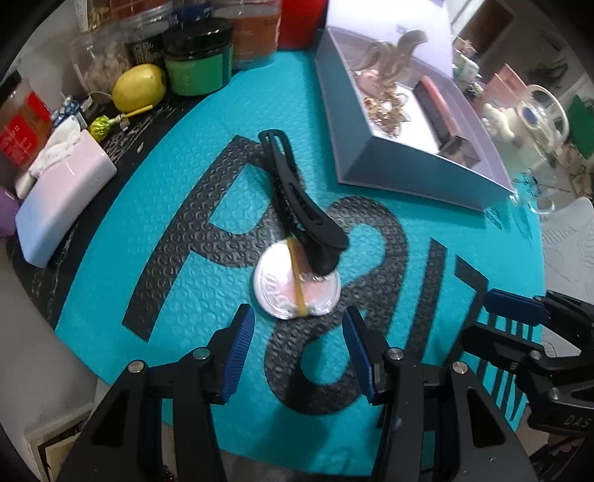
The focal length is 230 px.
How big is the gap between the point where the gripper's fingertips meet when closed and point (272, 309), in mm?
14

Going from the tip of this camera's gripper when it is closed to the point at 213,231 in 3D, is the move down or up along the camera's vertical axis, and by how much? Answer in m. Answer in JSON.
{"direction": "up", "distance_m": 0.048}

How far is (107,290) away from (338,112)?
0.778ft

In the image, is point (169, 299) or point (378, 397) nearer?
point (378, 397)

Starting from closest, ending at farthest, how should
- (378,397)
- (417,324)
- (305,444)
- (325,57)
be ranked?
(378,397) → (305,444) → (417,324) → (325,57)

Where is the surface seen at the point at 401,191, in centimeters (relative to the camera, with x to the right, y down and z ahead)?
(9.8, -5.5, 19.1)

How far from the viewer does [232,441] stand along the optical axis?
110 millimetres

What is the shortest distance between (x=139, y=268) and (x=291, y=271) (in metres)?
0.105

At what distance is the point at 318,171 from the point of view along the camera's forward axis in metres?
0.179

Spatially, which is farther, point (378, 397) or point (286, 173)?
point (286, 173)

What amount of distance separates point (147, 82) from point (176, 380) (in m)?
0.233

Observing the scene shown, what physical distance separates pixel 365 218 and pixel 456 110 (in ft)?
0.918

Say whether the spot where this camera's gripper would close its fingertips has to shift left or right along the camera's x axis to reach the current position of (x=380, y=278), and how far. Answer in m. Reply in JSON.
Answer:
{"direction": "right", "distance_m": 0.065}

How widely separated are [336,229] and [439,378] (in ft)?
0.323

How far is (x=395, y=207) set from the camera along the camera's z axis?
186 millimetres

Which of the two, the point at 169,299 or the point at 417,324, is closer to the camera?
the point at 169,299

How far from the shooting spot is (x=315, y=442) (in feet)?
0.392

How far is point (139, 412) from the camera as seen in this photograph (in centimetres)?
4.4

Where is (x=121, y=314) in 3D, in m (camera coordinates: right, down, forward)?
(-0.120, 0.044, 0.118)

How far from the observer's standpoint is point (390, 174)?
0.167 m

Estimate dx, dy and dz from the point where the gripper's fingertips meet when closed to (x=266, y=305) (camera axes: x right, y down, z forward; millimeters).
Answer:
(-18, -2, 2)

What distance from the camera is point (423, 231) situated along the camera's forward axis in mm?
187

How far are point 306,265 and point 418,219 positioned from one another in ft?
0.405

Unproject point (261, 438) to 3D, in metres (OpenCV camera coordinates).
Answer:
(-0.024, 0.127, 0.114)

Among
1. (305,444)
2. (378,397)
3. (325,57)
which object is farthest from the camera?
(325,57)

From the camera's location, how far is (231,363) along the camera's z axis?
80mm

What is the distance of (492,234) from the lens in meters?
0.218
